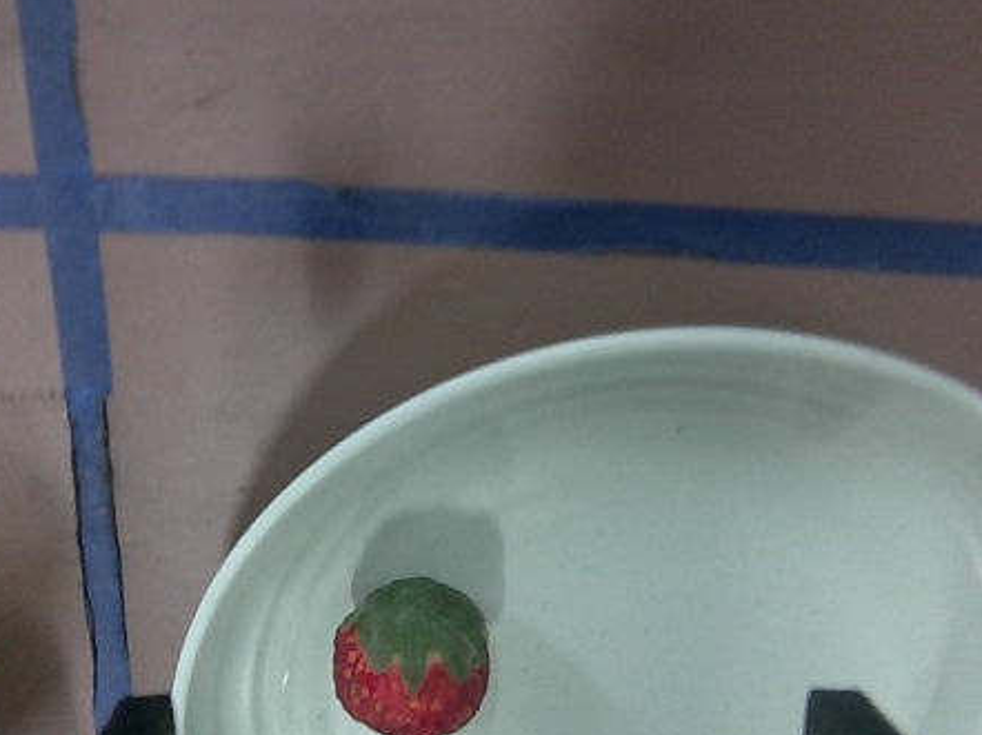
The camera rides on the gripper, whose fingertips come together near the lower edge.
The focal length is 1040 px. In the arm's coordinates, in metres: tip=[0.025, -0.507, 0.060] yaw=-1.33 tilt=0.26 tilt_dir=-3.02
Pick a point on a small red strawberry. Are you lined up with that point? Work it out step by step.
Small red strawberry: pixel (412, 649)
Where the gripper would land: (484, 537)
Error right in the picture ~ -0.014 m
Error up in the picture ~ -0.011 m
Picture right, in the arm's axes = (cos(yaw), sin(yaw)) = (cos(-1.33), sin(-1.33)) = (0.238, -0.971)
Picture up, in the arm's axes = (-sin(yaw), cos(yaw)) = (0.971, 0.238)
Move = error right * picture right + error up * picture up = -0.014 * (0.238, -0.971) + (-0.011) * (0.971, 0.238) = (-0.014, 0.011) m
New position = tip + move = (0.025, -0.507) + (-0.014, 0.011) = (0.011, -0.496) m
Length of the move = sqrt((-0.014)**2 + 0.011**2) = 0.018 m
Lined up (within 0.02 m)? 0.018 < 0.02, so yes
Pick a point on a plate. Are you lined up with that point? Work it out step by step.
Plate: pixel (698, 527)
Where the gripper would land: (484, 537)
Error right in the picture ~ 0.041 m
Error up in the picture ~ 0.001 m
Picture right, in the arm's axes = (cos(yaw), sin(yaw)) = (cos(-1.33), sin(-1.33)) = (0.238, -0.971)
Picture up, in the arm's axes = (-sin(yaw), cos(yaw)) = (0.971, 0.238)
Move = error right * picture right + error up * picture up = 0.041 * (0.238, -0.971) + 0.001 * (0.971, 0.238) = (0.011, -0.040) m
New position = tip + move = (0.025, -0.507) + (0.011, -0.040) = (0.036, -0.547) m
Length of the move = sqrt(0.011**2 + (-0.040)**2) = 0.041 m
Lined up (within 0.02 m)? 0.041 >= 0.02, so no
